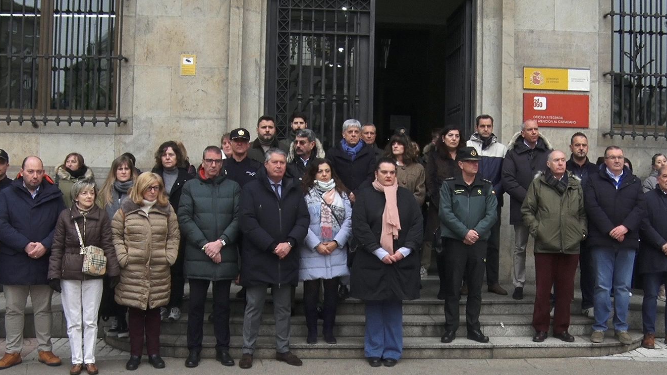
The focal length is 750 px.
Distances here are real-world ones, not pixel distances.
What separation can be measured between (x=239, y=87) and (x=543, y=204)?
13.4 ft

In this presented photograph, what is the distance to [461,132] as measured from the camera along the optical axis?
10.3 metres

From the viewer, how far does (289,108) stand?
32.5 ft

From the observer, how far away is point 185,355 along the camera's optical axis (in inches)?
283

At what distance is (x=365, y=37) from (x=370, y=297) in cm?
441

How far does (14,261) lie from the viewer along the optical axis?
6.75 m

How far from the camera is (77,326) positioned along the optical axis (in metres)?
6.66

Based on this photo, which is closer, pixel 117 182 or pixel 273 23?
pixel 117 182

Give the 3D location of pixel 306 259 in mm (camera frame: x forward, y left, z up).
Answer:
(7064, 257, -674)

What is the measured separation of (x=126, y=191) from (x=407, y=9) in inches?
244

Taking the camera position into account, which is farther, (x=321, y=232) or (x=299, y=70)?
(x=299, y=70)

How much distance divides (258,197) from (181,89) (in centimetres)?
328

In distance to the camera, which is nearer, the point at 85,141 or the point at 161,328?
the point at 161,328

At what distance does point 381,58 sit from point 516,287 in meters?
8.24

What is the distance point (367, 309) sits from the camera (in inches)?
274

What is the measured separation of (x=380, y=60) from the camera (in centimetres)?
1558

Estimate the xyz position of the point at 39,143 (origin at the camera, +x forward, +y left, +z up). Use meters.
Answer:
(9.58, 3.67, 0.55)

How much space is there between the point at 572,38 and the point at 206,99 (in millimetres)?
4835

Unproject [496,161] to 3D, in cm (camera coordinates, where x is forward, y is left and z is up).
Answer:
(845, -184, 29)

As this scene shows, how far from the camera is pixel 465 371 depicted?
264 inches

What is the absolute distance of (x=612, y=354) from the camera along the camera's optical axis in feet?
24.3
